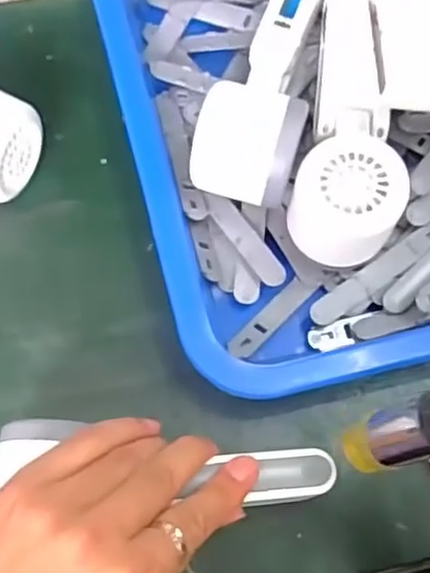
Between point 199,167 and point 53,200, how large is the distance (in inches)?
3.90

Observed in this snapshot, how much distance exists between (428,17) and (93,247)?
22.2cm

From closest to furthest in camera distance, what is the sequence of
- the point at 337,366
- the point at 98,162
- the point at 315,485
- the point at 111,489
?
the point at 111,489 < the point at 315,485 < the point at 337,366 < the point at 98,162

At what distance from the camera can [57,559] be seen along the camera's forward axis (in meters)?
0.232

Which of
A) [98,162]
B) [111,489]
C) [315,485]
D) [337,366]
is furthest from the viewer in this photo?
[98,162]

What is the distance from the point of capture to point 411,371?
1.258 ft

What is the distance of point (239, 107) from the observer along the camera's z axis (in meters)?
0.375

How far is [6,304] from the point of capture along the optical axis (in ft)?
1.254

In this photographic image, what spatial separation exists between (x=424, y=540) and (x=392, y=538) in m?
0.018

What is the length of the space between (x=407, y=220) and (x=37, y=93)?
9.68 inches

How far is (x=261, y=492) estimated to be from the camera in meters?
0.301

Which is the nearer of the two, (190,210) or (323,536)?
(323,536)

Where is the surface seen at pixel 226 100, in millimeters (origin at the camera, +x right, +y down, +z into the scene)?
(5, -97, 372)

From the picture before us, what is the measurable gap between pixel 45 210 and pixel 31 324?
2.91 inches

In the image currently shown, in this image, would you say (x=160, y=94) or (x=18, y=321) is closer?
(x=18, y=321)

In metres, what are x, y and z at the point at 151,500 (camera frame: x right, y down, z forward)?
(-0.027, 0.091, 0.265)

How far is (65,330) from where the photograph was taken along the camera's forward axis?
1.246 ft

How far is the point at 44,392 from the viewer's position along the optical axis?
36.2 centimetres

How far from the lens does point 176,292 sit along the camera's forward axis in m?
0.349

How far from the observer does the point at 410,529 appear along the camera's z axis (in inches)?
13.36

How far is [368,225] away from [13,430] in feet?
0.673

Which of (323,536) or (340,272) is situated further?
(340,272)

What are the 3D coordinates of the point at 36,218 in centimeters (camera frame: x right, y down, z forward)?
(-10.9, -3.9, 40.5)
